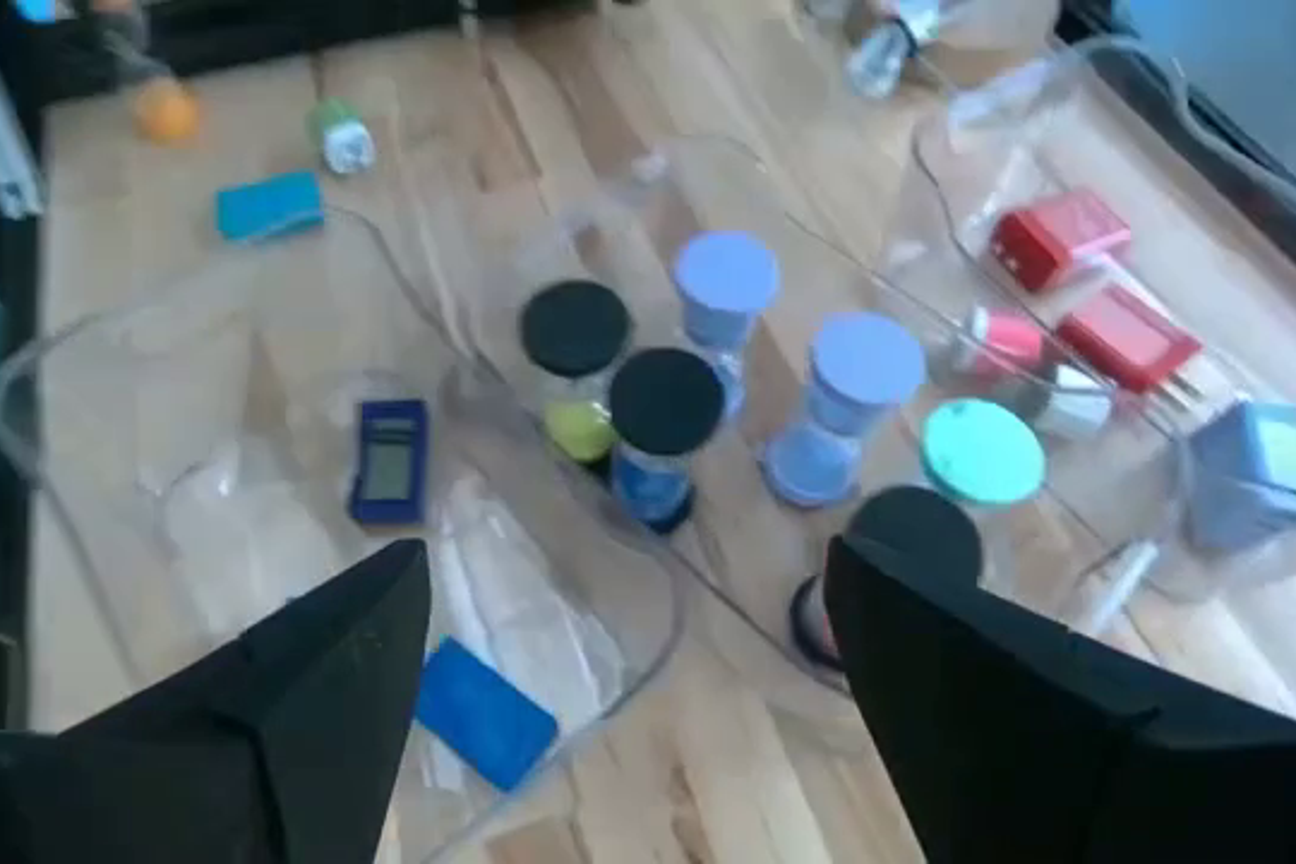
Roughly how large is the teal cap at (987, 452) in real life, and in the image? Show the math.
True size ≈ 4.5 cm
Endpoints: (922, 452), (1042, 452)
Size in the image = 1042 − 922 = 120 px
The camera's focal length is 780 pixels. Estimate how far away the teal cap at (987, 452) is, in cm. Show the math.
Distance = focal length × true size / size in the image = 780 × 4.5 / 120 = 29.2 cm
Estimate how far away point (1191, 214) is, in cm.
48.3
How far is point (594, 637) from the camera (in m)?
0.357
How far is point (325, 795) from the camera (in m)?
0.071
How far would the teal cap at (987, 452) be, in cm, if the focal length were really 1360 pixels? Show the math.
Distance = focal length × true size / size in the image = 1360 × 4.5 / 120 = 51.0 cm
